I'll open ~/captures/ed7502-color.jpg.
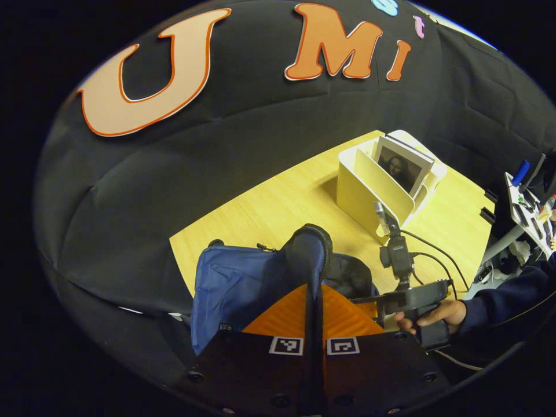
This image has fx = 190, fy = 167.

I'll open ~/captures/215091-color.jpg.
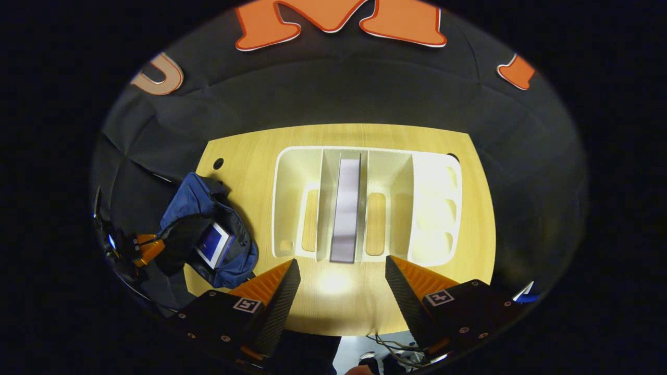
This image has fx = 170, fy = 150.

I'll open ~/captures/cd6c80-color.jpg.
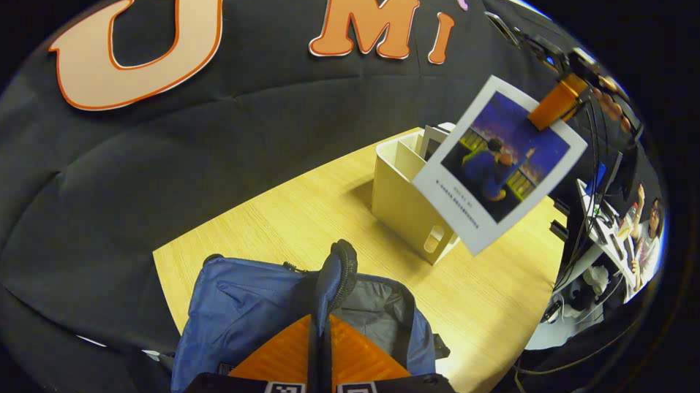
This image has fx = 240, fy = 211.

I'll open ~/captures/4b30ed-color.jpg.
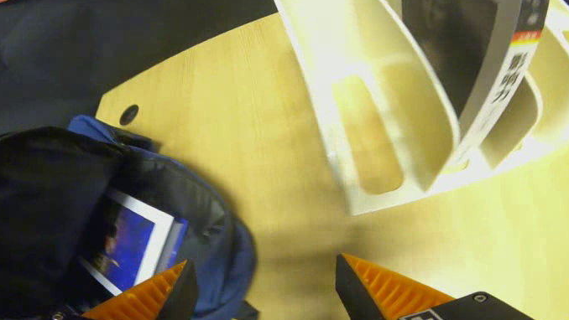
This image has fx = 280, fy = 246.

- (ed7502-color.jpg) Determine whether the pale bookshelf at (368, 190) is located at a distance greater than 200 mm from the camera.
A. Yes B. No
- A.
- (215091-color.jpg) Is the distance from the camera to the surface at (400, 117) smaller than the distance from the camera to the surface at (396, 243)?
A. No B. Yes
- A.
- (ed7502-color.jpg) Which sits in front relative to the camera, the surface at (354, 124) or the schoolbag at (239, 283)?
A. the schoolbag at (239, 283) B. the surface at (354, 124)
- A.
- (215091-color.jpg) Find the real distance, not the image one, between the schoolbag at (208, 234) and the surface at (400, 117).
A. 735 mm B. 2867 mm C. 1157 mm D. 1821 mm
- A.
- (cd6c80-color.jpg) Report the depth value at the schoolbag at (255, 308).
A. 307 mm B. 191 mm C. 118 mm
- A.
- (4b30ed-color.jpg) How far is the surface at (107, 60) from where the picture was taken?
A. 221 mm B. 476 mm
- B.
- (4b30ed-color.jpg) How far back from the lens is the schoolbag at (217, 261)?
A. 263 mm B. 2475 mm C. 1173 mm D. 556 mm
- A.
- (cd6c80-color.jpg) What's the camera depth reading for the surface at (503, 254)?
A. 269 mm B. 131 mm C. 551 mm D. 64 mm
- C.
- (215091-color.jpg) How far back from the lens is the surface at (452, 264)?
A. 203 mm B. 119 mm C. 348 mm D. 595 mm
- C.
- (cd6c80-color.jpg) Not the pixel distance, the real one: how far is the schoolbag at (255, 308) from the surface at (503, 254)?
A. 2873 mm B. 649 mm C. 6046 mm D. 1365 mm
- B.
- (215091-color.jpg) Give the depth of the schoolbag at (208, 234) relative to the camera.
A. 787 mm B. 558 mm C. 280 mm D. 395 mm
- D.
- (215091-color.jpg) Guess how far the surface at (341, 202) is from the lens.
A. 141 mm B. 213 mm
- B.
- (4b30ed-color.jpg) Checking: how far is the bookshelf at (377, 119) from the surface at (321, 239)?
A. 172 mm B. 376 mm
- A.
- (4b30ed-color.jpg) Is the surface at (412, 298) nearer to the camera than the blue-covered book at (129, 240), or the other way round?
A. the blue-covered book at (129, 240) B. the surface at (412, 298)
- B.
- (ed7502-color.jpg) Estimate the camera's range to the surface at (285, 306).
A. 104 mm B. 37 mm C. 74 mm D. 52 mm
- A.
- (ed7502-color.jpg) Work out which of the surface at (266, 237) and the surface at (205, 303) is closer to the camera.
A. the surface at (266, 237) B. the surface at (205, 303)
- B.
